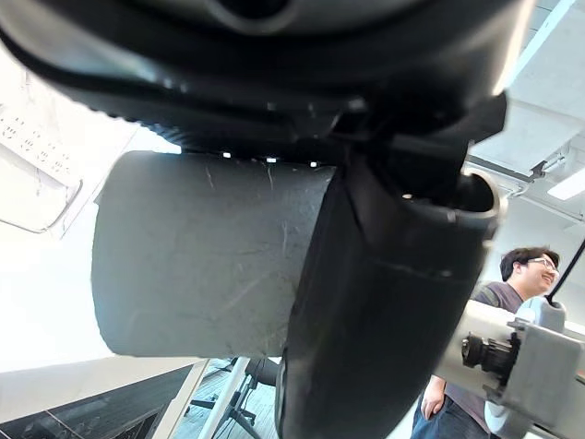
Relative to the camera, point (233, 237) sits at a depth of 3in.
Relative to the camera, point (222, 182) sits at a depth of 3in.
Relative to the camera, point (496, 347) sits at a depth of 6in.
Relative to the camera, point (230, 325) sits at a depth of 3in.
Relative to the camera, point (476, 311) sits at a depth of 7in.
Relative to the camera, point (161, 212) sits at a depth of 3in.
